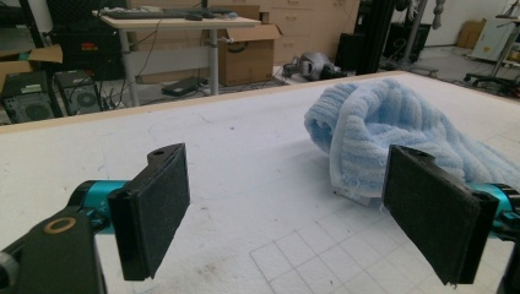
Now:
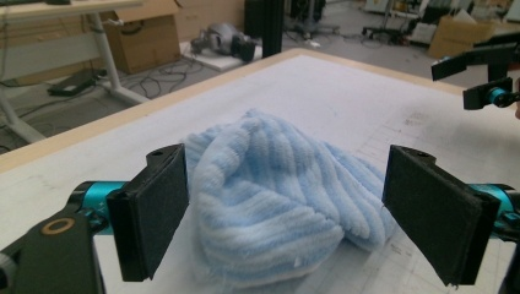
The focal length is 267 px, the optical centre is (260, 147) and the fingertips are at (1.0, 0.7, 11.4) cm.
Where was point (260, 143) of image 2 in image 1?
[395, 97]
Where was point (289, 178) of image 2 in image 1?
[415, 130]
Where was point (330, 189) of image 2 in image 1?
[453, 144]
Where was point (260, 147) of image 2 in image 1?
[395, 101]
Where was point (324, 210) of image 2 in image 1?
[448, 156]
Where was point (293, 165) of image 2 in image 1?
[420, 122]
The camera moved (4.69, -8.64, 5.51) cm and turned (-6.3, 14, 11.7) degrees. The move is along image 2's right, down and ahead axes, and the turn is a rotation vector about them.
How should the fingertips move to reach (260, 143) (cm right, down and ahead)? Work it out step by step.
Same point in image 1: (395, 97)
Lens distortion: small
Without the rotation = (395, 97) rotated by (6.3, -14, -11.7) degrees = (309, 52)
Disparity in y = 52 - 143 = -91 px
Pixels from centre = 52 - 147 = -95 px
Depth = (focal length × move down - pixels from centre × move ahead) / disparity = (267 × (-8.64) - (-95) × 5.51) / (-91) = (-2306.88 - (-523.45)) / (-91) = -1783.43 / (-91) = 19.6 cm
Right of the camera = (x - centre x) × depth / focal length = (260 - 260) × 19.6 / 267 = 0.0 cm
Down from the camera = (y - centre y) × depth / focal length = (143 - 147) × 19.6 / 267 = -0.3 cm
From the fingertips = (right, down, depth) - fingertips = (0.0, -0.3, 19.6) - (1.0, 0.7, 11.4) = (-1.0, -1.0, 8.2) cm
Would the fingertips close on that exact spot? no
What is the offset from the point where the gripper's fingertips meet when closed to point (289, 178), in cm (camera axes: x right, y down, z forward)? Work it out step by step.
Same point in image 1: (415, 130)
Lens distortion: small
Without the rotation = (415, 130) rotated by (6.3, -14, -11.7) degrees = (331, 81)
Disparity in y = 81 - 178 = -97 px
Pixels from centre = 81 - 147 = -66 px
Depth = (focal length × move down - pixels from centre × move ahead) / disparity = (267 × (-8.64) - (-66) × 5.51) / (-97) = (-2306.88 - (-363.66)) / (-97) = -1943.22 / (-97) = 20.0 cm
Right of the camera = (x - centre x) × depth / focal length = (289 - 260) × 20.0 / 267 = 2.2 cm
Down from the camera = (y - centre y) × depth / focal length = (178 - 147) × 20.0 / 267 = 2.3 cm
From the fingertips = (right, down, depth) - fingertips = (2.2, 2.3, 20.0) - (1.0, 0.7, 11.4) = (1.2, 1.6, 8.6) cm
Would the fingertips close on that exact spot? no
